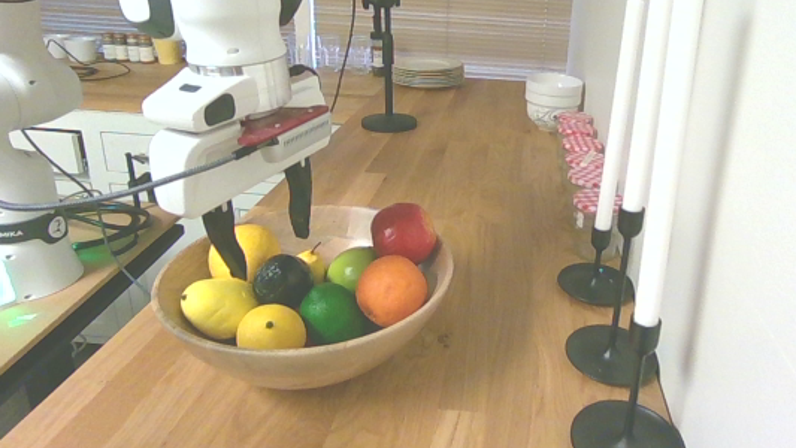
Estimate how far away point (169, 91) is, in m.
0.509
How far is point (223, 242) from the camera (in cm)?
57.0
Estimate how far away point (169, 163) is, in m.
0.493
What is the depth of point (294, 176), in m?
0.632
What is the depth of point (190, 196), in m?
0.508
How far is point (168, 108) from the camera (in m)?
0.488
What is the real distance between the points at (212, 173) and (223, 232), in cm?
6.6
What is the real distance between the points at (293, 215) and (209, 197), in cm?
13.7
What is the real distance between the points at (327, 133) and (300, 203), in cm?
8.3
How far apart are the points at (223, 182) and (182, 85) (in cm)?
9.3
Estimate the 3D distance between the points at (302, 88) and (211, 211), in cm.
15.2
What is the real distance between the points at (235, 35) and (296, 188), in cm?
19.5
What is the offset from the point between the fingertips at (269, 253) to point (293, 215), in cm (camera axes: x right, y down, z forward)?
1.9, -3.8, 2.3
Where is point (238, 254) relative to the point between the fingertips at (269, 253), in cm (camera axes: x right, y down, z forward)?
-1.2, -0.8, -5.4
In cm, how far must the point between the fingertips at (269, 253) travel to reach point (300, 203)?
6.2
